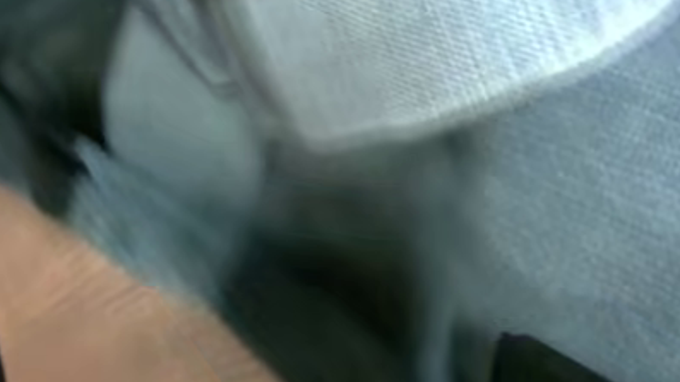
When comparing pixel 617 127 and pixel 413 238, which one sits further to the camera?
pixel 413 238

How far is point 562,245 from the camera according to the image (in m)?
0.128

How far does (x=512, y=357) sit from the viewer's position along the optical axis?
96 millimetres

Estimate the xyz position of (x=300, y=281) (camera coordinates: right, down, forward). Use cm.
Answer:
(-1.2, 2.6, 16.5)

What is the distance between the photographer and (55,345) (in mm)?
255

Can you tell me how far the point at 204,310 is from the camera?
0.192 meters

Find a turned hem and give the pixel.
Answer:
(454, 2)

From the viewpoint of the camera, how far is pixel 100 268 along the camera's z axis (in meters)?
0.222

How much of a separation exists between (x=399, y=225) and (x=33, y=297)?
0.673ft

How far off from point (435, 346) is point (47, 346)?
20.4 cm

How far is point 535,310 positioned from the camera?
5.25 inches

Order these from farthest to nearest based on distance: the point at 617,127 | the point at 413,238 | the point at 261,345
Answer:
the point at 261,345
the point at 413,238
the point at 617,127

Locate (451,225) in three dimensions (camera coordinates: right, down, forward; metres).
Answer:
(0.026, 0.008, 0.139)

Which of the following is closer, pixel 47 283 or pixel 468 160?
pixel 468 160

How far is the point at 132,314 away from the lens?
216mm

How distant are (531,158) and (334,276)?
0.062 metres

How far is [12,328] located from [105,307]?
0.094m

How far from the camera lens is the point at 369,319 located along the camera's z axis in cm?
15.6
